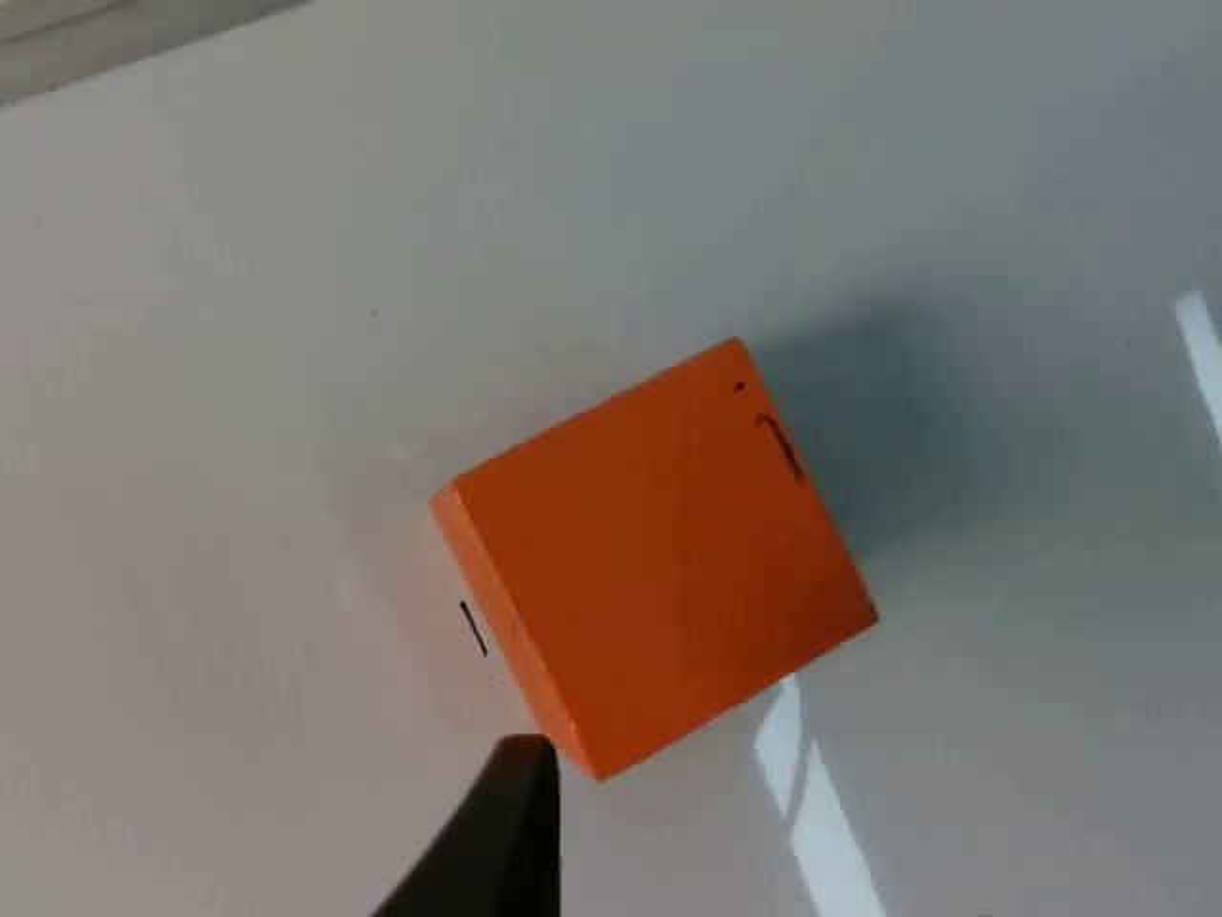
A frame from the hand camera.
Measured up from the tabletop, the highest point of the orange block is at 57 mm.
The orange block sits 177 mm from the camera.
